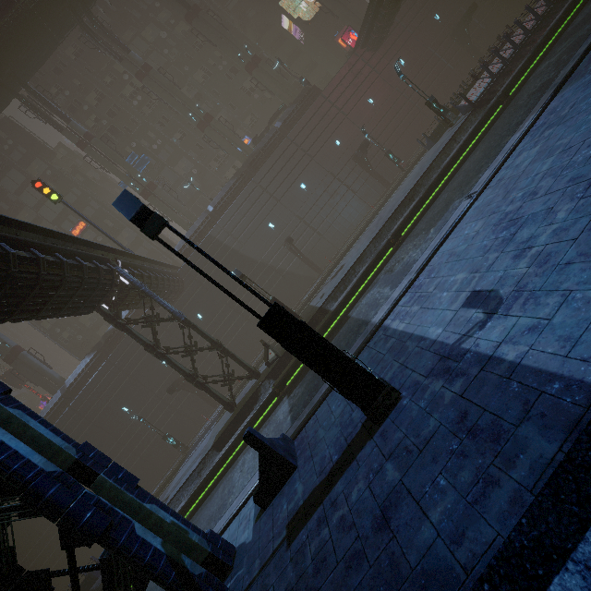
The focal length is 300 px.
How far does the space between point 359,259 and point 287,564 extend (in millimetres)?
14972

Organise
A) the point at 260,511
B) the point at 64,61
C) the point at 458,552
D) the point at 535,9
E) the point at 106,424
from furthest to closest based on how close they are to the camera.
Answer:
the point at 64,61, the point at 106,424, the point at 535,9, the point at 260,511, the point at 458,552

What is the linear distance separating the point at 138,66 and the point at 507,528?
4834cm

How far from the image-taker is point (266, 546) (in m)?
5.13

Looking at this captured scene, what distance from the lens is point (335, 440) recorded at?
5.54m

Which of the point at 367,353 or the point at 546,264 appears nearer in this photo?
the point at 546,264

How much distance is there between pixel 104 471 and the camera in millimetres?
5496

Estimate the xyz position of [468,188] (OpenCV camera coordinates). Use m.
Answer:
(7.23, -4.45, 12.34)

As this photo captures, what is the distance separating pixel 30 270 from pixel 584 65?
60.1 ft

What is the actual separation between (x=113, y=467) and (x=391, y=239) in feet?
47.6

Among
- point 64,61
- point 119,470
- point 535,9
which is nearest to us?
point 119,470

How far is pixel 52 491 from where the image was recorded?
4555mm

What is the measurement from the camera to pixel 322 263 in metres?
32.2

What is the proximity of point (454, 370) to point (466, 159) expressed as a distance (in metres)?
16.1

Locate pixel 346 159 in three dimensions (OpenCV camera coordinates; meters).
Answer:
(5.59, -14.85, 32.22)

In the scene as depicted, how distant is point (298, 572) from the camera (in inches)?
158

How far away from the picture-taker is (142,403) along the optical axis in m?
30.9

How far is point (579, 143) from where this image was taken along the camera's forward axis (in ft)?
17.1

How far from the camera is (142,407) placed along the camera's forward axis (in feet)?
102

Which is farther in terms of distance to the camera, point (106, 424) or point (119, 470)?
point (106, 424)

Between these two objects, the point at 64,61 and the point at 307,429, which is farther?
the point at 64,61

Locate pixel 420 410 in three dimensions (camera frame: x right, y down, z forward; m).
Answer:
(1.74, 1.60, 4.10)

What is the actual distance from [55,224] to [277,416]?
42.9 m
